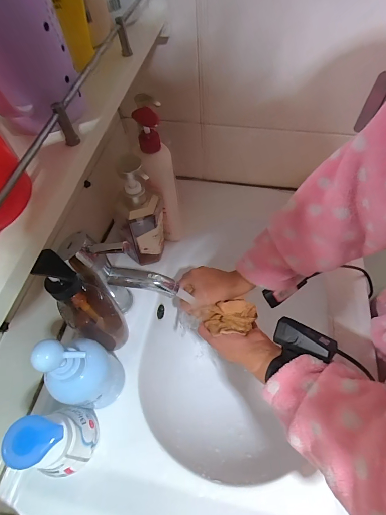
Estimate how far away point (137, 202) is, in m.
0.447
